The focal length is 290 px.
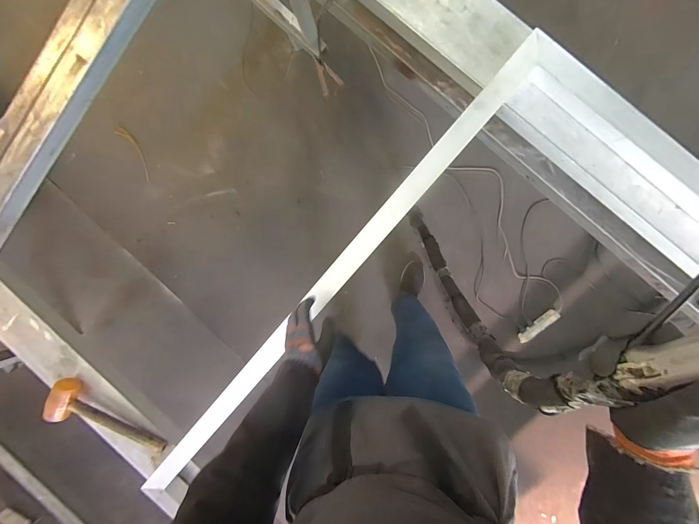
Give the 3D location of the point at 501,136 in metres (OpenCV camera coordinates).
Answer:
(0.393, -0.326, 0.761)

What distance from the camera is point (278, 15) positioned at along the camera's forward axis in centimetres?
103.0

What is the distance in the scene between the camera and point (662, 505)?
10.60 inches

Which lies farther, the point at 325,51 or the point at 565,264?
the point at 565,264

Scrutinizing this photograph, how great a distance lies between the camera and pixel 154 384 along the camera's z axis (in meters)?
1.40

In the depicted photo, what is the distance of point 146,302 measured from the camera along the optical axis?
1.45 meters

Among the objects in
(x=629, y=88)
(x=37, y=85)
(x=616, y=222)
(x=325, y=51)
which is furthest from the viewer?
(x=629, y=88)

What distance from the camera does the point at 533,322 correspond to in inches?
50.25

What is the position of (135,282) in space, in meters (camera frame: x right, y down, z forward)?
(-1.063, 0.104, 1.463)

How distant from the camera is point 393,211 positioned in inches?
25.21

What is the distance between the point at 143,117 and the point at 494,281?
71.83 inches

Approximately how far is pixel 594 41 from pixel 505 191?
69.5 cm

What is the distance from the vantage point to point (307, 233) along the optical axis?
134.4 centimetres

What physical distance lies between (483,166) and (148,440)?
1.47m

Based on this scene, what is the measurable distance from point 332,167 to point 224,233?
61.8cm

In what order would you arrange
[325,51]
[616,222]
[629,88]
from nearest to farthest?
1. [616,222]
2. [325,51]
3. [629,88]

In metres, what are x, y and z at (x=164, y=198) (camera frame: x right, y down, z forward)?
(-0.905, -0.311, 1.436)

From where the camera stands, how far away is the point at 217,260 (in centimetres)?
144.2

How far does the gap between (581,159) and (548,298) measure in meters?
0.79

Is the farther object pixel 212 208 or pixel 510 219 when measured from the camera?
pixel 212 208

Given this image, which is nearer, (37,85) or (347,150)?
(37,85)

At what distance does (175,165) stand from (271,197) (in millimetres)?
498

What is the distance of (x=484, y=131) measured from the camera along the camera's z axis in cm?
77.5
